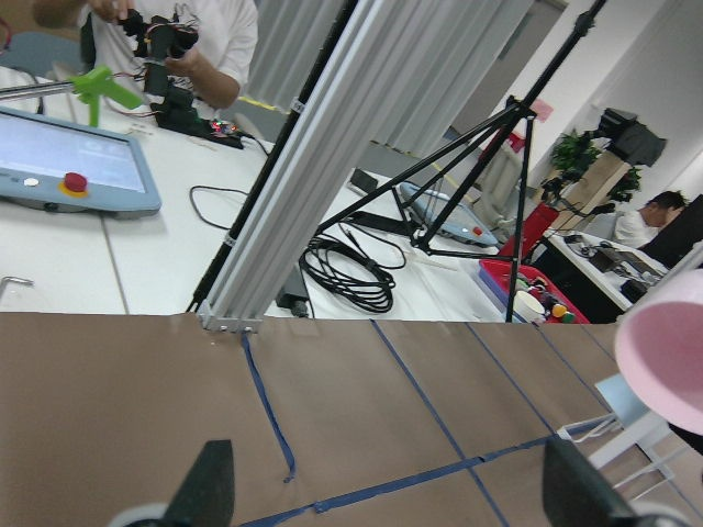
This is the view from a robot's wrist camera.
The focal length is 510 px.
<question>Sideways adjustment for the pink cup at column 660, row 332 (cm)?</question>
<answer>Right 20.1 centimetres</answer>
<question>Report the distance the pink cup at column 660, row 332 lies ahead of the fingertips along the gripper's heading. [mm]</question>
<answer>198 millimetres</answer>
